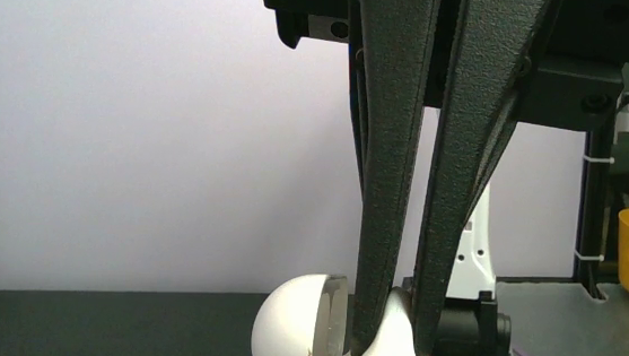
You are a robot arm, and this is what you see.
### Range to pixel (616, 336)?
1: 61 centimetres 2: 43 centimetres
1

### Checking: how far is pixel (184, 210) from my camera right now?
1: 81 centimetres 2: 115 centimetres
1

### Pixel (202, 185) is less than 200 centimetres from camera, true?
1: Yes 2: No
1

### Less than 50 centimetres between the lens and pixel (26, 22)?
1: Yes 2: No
2

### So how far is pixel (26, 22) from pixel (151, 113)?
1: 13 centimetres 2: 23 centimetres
2

